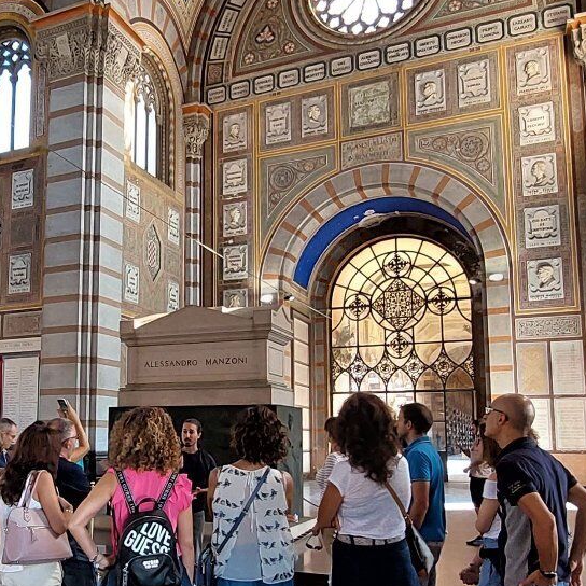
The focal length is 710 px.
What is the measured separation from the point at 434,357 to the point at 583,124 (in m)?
7.25

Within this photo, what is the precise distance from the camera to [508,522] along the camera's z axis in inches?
106

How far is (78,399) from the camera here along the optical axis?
12.8 m

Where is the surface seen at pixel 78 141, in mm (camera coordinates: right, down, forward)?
(-4281, -2972, 13831)

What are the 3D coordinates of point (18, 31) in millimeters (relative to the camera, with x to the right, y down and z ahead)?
(-6187, -5835, 15708)

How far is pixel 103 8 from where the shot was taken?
46.4 feet

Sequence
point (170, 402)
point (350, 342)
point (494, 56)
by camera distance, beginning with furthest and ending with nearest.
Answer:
point (350, 342) > point (494, 56) > point (170, 402)

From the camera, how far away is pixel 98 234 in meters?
13.6

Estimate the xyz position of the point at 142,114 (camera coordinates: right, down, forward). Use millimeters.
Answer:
(-3575, -4127, 16656)

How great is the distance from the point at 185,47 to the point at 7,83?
4.71m

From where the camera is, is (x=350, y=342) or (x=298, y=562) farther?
(x=350, y=342)

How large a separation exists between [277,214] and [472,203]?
4.28 meters

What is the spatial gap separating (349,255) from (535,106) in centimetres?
654

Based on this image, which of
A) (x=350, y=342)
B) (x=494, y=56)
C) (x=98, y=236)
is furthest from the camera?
(x=350, y=342)

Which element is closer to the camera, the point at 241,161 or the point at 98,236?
the point at 98,236

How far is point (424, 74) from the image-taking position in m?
16.9

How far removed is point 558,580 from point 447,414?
59.2 feet

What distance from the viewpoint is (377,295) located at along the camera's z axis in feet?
68.8

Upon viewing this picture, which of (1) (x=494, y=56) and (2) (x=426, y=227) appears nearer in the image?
(1) (x=494, y=56)

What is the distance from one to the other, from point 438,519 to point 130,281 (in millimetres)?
11877

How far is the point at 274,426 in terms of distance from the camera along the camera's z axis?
280 centimetres

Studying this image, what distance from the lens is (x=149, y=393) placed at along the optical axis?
7616 mm

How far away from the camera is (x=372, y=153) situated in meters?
16.8
